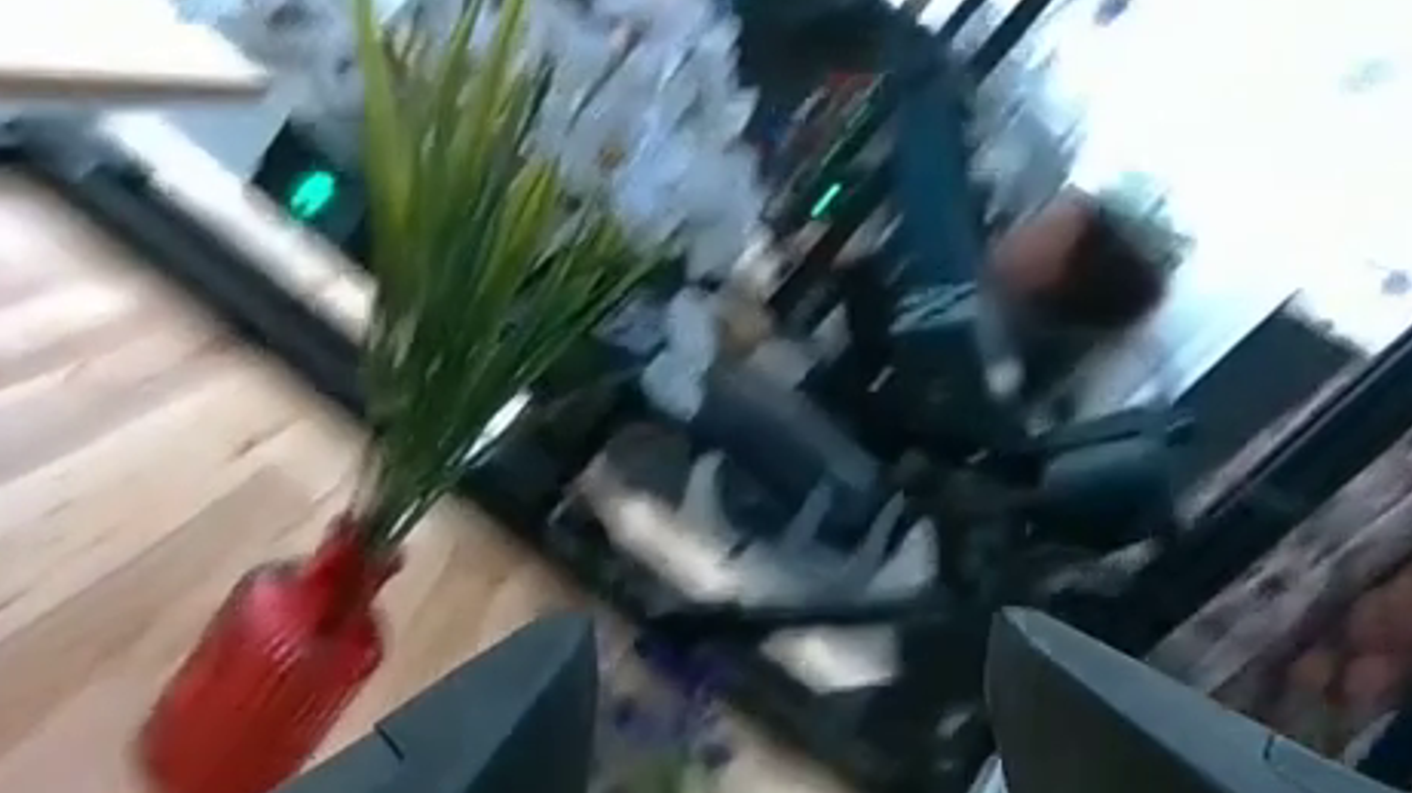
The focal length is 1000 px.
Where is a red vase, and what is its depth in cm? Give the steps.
Pixel: (283, 662)
Opposite edges: (209, 626), (335, 719)
Apparent size = √((335 − 209)² + (719 − 626)²) = 157 px
Real size ≈ 5.5 cm
Distance = focal length × real size ÷ apparent size = 1000 × 5.5 ÷ 157 = 35.0 cm
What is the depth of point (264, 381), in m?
0.603
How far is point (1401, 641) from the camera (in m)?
2.332
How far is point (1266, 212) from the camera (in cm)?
384.3
